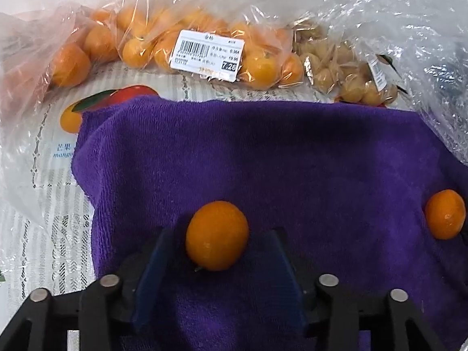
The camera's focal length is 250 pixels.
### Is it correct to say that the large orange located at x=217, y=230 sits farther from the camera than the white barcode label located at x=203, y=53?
no

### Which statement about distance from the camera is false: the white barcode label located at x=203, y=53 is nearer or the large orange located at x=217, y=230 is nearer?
the white barcode label is nearer

